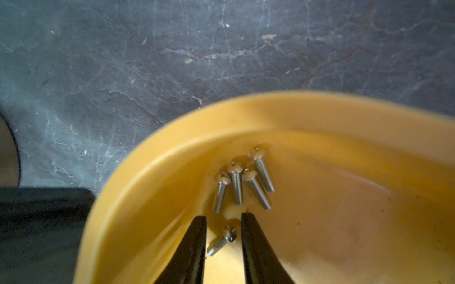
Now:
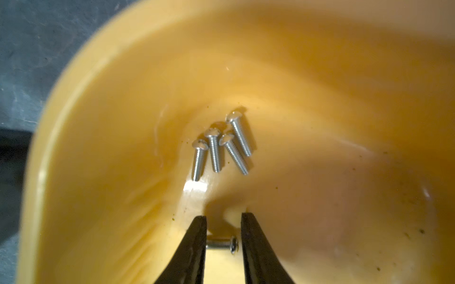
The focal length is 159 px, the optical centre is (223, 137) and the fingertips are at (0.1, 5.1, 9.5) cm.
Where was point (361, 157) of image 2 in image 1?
[390, 199]
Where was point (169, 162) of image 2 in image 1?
[192, 194]
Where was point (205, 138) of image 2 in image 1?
[228, 173]
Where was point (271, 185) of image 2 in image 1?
[294, 221]
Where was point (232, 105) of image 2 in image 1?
[255, 141]
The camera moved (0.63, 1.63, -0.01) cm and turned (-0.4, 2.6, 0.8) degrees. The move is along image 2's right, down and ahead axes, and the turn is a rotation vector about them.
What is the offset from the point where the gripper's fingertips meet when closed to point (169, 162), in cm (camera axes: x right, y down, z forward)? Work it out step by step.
In image 1: (192, 194)
Lens distortion: small, but non-square pixels can throw off triangulation
Depth by eye ≈ 9.6 cm
Right of the camera = (x - centre x) * depth / focal length = (169 - 223) * 9.6 / 159 = -3.3 cm
Down from the camera = (y - centre y) * depth / focal length = (162 - 137) * 9.6 / 159 = 1.5 cm
Offset = (right, down, depth) - fingertips = (-3.3, 1.5, 9.6) - (0.1, 5.1, 9.5) = (-3.4, -3.6, 0.1) cm
Is that point where the fingertips would close? no
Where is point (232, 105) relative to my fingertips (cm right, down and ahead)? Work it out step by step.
In image 1: (255, 141)
Lens distortion: small, but non-square pixels can throw off triangulation
Depth by eye ≈ 8.8 cm
Right of the camera ≈ 0.4 cm
Down from the camera ≈ -1.6 cm
Offset = (right, down, depth) - fingertips = (0.4, -1.6, 8.8) - (0.1, 5.1, 9.5) = (0.3, -6.7, -0.7) cm
Is that point where the fingertips would close? no
